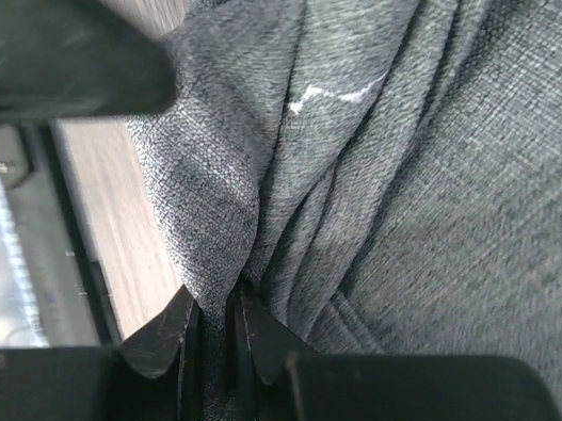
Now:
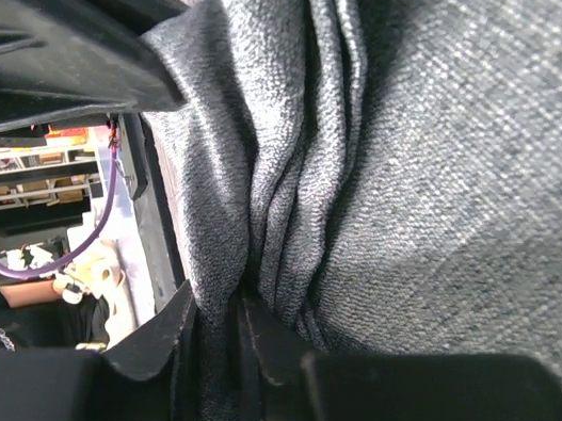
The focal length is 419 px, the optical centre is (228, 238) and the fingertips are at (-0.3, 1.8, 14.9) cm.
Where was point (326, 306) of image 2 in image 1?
[369, 284]
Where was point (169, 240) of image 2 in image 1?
[74, 237]
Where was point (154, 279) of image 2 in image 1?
[38, 284]
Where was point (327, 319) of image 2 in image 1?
[371, 296]
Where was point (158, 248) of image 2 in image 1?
[49, 247]
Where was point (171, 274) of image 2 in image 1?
[74, 276]
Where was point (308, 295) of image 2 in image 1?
[345, 278]
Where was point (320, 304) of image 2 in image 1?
[357, 284]
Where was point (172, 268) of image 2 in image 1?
[78, 269]
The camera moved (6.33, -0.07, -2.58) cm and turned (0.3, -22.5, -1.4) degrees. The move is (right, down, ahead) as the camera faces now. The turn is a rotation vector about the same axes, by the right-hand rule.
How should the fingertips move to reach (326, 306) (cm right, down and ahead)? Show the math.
Match in image 1: (369, 284)
Lens distortion: small
Without the rotation = (369, 284) rotated by (-0.3, 22.5, 1.4) degrees = (592, 305)
Shift in x = 592 - 326 = 266 px
Pixels from centre = 592 - 228 = 364 px
Depth = (focal length · move right - pixels from centre · move ahead) / shift = (419 · 6.33 - 364 · (-2.58)) / 266 = (2652.27 - (-939.12)) / 266 = 3591.39 / 266 = 13.5 cm
Right of the camera = (x - centre x) · depth / focal length = (326 - 228) · 13.5 / 419 = 3.2 cm
Down from the camera = (y - centre y) · depth / focal length = (306 - 238) · 13.5 / 419 = 2.2 cm
From the fingertips = (right, down, depth) - fingertips = (3.2, 2.2, 13.5) - (-0.3, 1.8, 14.9) = (3.5, 0.4, -1.4) cm
Between the fingers? maybe
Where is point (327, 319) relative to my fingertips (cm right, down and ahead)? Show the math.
Match in image 1: (371, 296)
Lens distortion: small
Without the rotation = (371, 296) rotated by (-0.3, 22.5, 1.4) degrees = (595, 320)
Shift in x = 595 - 327 = 268 px
Pixels from centre = 595 - 228 = 367 px
Depth = (focal length · move right - pixels from centre · move ahead) / shift = (419 · 6.33 - 367 · (-2.58)) / 268 = (2652.27 - (-946.86)) / 268 = 3599.13 / 268 = 13.4 cm
Right of the camera = (x - centre x) · depth / focal length = (327 - 228) · 13.4 / 419 = 3.2 cm
Down from the camera = (y - centre y) · depth / focal length = (319 - 238) · 13.4 / 419 = 2.6 cm
From the fingertips = (right, down, depth) - fingertips = (3.2, 2.6, 13.4) - (-0.3, 1.8, 14.9) = (3.5, 0.8, -1.5) cm
Between the fingers? maybe
